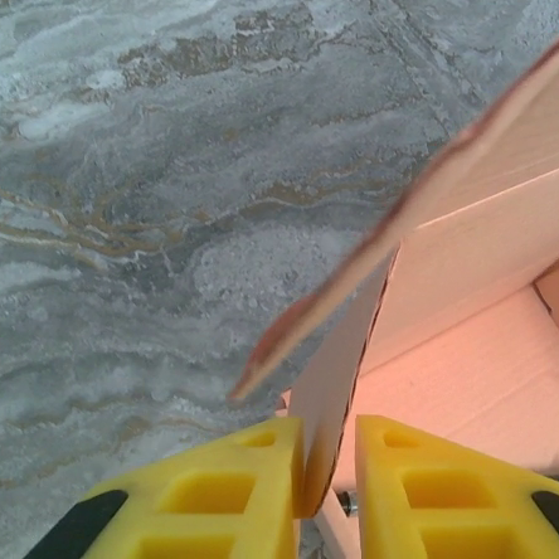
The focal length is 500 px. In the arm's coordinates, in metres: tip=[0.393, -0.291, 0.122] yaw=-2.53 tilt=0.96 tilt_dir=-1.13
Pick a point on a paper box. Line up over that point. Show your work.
Paper box: at (490, 333)
Where the gripper would land: (267, 481)
Gap right in the image: about 0.101 m
Gap up in the image: about 0.065 m
Image right, in the arm's axes = (cos(yaw), sin(yaw)) = (cos(-2.53), sin(-2.53)) = (-0.819, -0.574)
Image up, in the arm's axes = (-sin(yaw), cos(yaw)) = (0.574, -0.819)
Move = gap right * image right + gap up * image up = 0.101 * (-0.819, -0.574) + 0.065 * (0.574, -0.819) = (-0.045, -0.111) m
Target = tip + move = (0.393, -0.291) + (-0.045, -0.111) = (0.348, -0.402) m
Length of the move = sqrt((-0.045)^2 + (-0.111)^2) = 0.120 m
Lined up before the move (within 0.02 m)? 0.120 >= 0.02, so no
